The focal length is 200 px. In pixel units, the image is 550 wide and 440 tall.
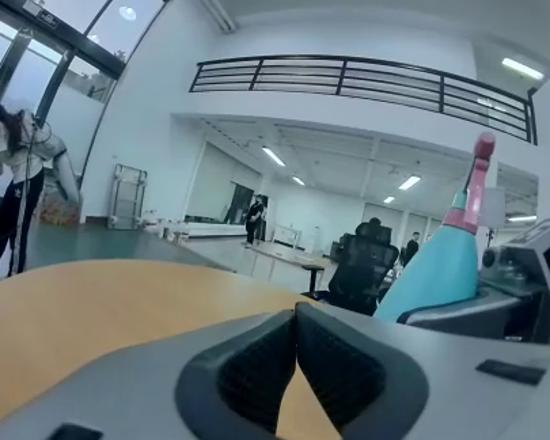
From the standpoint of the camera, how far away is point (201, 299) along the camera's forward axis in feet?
1.817

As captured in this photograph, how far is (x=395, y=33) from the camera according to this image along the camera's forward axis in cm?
223.0

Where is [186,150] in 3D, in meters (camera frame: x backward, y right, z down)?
(-4.127, -1.918, -1.480)

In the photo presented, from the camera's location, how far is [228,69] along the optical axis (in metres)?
3.219

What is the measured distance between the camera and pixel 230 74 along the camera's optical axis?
3205 mm

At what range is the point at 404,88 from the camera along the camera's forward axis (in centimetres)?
218.3

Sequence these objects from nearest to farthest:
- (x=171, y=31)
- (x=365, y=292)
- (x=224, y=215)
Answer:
(x=365, y=292) < (x=171, y=31) < (x=224, y=215)

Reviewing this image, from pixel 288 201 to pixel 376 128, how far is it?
5.077 metres

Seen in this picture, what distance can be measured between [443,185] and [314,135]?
2.912m

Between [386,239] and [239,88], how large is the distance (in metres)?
3.259

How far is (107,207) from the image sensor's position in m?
2.960

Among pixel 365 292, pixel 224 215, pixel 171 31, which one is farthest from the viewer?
pixel 224 215

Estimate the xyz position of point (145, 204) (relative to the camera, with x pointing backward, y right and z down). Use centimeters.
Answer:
(-360.1, -245.6, -26.9)

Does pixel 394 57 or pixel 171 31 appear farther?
pixel 171 31

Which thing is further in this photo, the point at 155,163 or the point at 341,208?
the point at 341,208

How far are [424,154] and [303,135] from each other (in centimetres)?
206.5

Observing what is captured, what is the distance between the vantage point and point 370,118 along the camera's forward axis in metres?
2.183

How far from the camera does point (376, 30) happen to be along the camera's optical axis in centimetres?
234.2

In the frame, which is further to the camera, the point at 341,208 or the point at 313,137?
the point at 341,208

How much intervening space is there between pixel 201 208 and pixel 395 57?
208.16 inches

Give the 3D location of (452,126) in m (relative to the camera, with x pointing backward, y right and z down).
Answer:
(-1.813, 2.144, -1.113)

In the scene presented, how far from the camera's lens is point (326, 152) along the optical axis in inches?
153.13

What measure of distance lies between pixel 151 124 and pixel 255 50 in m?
2.332
